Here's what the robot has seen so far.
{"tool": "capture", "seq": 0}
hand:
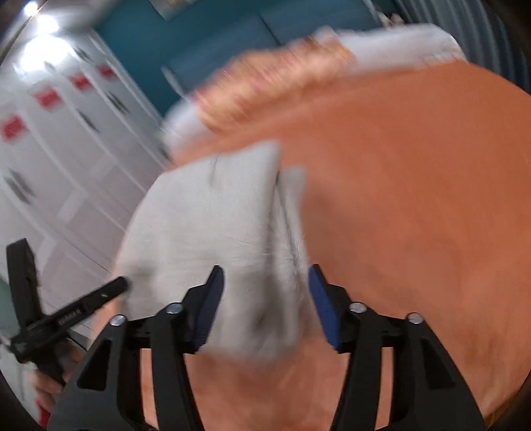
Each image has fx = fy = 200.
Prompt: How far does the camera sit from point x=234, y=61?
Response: 1.155 m

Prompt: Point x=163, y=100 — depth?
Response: 1.664 m

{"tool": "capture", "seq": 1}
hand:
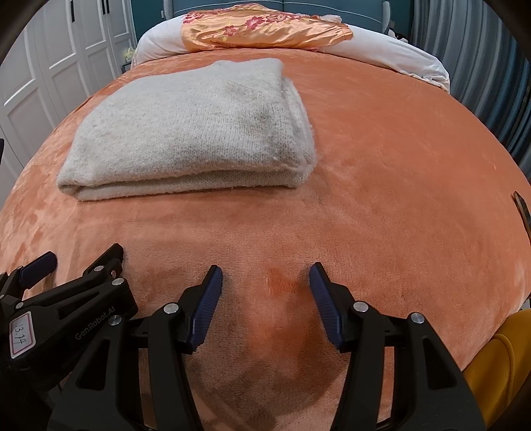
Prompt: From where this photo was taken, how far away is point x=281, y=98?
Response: 0.133 m

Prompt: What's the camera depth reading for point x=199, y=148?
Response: 0.120 m

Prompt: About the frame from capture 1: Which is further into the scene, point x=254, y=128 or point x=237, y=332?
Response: point x=254, y=128

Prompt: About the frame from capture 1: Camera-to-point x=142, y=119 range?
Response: 0.134 m

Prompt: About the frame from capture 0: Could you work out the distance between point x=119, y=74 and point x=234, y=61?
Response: 1.316 m

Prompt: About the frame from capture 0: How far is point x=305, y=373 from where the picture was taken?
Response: 0.154 m

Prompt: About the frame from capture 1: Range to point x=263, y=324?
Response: 0.100 m

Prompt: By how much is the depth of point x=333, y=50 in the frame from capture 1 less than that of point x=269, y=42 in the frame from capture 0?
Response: 0.590 m

